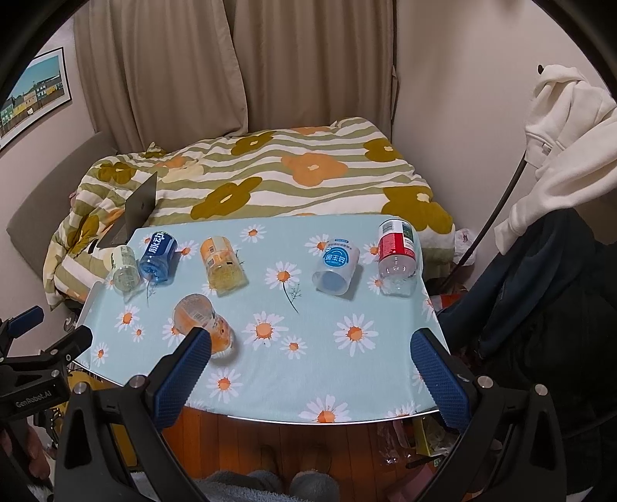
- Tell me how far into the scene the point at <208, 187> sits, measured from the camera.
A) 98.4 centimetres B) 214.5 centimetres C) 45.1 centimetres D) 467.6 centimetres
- A)
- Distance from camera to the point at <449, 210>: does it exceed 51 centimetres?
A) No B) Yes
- B)
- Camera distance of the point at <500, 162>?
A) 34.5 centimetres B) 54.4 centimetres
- B)
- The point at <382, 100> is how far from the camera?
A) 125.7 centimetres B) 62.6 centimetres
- A)
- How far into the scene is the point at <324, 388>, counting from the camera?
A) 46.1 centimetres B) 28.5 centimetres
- B)
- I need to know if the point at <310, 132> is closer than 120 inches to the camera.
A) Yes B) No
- A)
